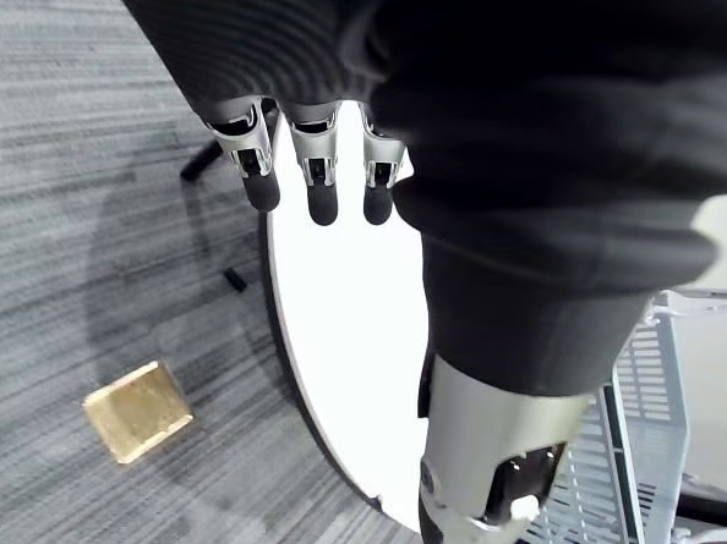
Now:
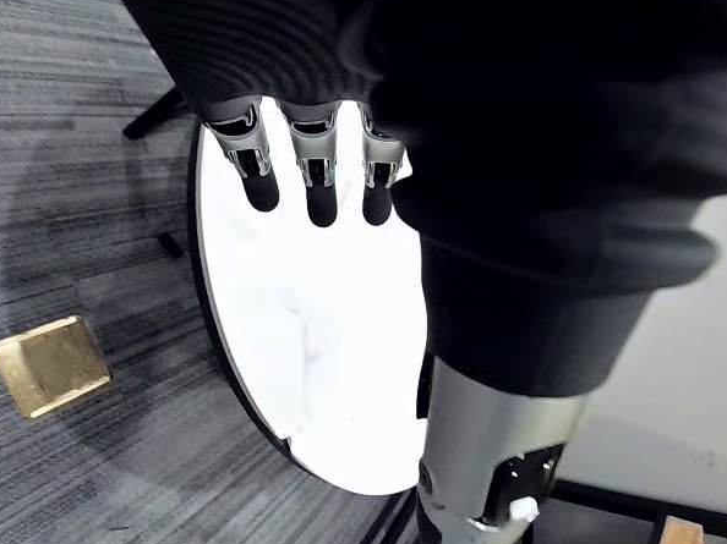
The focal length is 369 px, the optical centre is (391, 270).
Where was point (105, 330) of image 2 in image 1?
[184, 371]
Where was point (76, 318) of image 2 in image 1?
[157, 363]
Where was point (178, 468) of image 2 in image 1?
[261, 498]
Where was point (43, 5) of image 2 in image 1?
[92, 59]
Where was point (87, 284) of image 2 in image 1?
[164, 329]
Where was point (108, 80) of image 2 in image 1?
[161, 124]
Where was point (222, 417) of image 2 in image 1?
[297, 443]
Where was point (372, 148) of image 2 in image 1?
on the gripper
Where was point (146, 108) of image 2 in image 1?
[199, 146]
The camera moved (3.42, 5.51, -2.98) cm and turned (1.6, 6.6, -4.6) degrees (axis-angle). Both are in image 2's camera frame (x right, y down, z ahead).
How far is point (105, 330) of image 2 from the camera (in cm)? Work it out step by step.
Match in image 1: (184, 371)
Lens distortion: small
With the camera's turn undone = (184, 371) rotated by (-1.6, -6.6, 4.6) degrees = (113, 370)
Parallax in y = 370 - 330 = 40 px
Pixels from centre = 370 - 270 = 100 px
Depth = (focal length * move down - pixels from centre * move ahead) / parallax = (369 * 5.51 - 100 * (-2.98)) / 40 = (2033.19 - (-298)) / 40 = 2331.19 / 40 = 58.3 cm
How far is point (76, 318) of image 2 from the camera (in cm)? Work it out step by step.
Match in image 1: (157, 363)
Lens distortion: small
With the camera's turn undone = (157, 363) rotated by (-1.6, -6.6, 4.6) degrees = (82, 360)
Parallax in y = 360 - 318 = 42 px
Pixels from centre = 360 - 270 = 90 px
Depth = (focal length * move down - pixels from centre * move ahead) / parallax = (369 * 5.51 - 90 * (-2.98)) / 42 = (2033.19 - (-268.2)) / 42 = 2301.39 / 42 = 54.8 cm
